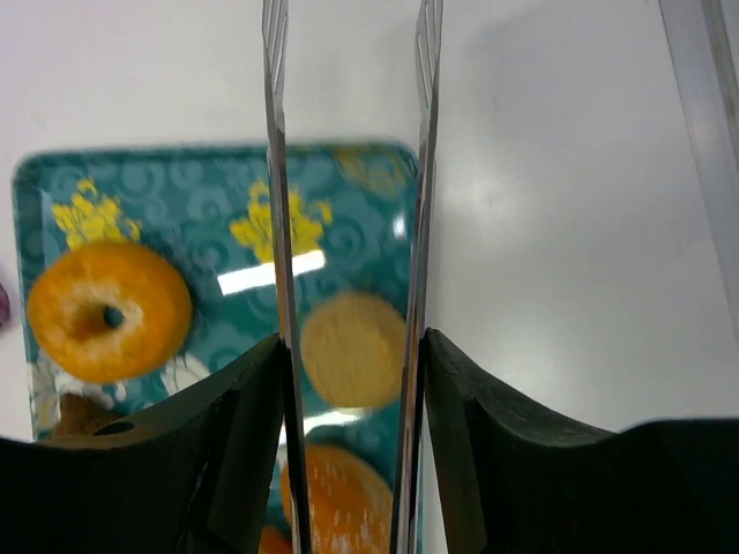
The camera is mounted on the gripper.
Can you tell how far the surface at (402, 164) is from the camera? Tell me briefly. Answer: About 26.1 centimetres from the camera.
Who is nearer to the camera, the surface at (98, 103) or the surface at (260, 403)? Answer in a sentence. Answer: The surface at (260, 403) is nearer.
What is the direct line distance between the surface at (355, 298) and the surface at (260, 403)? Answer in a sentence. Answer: I get 14.1 centimetres.
